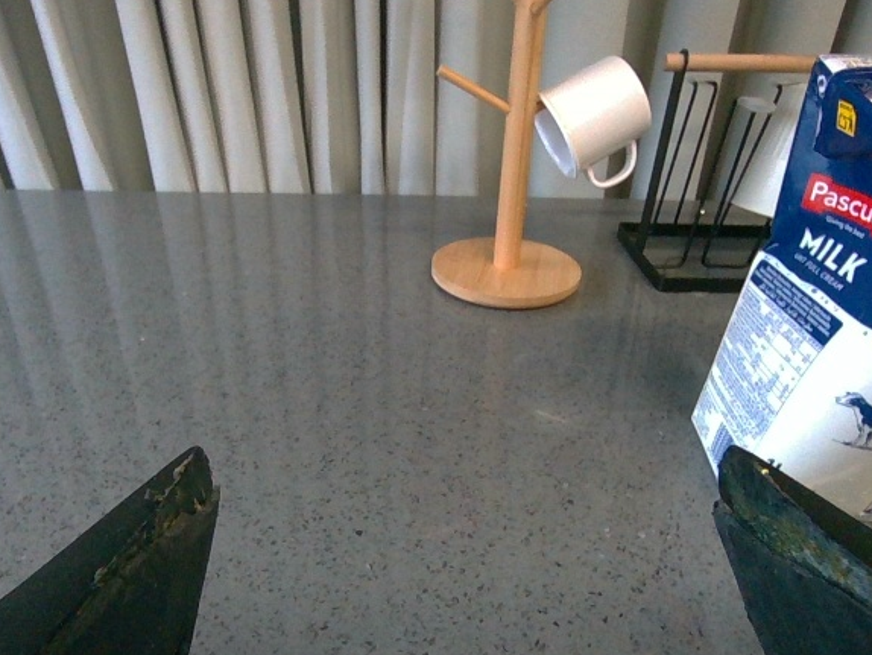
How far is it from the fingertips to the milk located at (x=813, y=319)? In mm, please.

The milk located at (x=813, y=319) lies roughly 231 mm from the fingertips.

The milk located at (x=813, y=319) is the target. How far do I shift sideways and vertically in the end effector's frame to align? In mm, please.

In the end effector's frame, pointing the fingers straight at the milk located at (x=813, y=319) calls for a shift of 168 mm to the right and 56 mm down.

